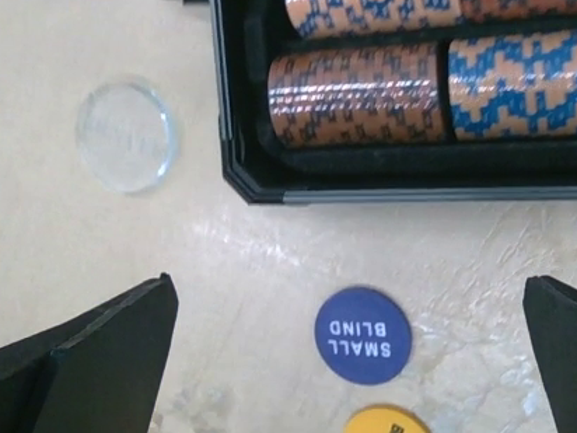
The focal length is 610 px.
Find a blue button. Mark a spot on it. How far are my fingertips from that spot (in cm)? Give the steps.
Where the fingertips would meet: at (349, 282), depth ≈ 14.6 cm
Blue button: at (363, 327), depth ≈ 29.1 cm
Forward = object depth - fingertip depth = 29.1 - 14.6 = 14.5 cm
Right of the fingertips ≈ 0.4 cm
Down from the fingertips ≈ 5.7 cm
Distance = √(forward² + right² + down²) = √(14.5² + 0.4² + 5.7²) = 15.6 cm
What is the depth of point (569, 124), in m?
0.217
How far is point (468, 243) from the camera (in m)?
0.275
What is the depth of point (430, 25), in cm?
23.8
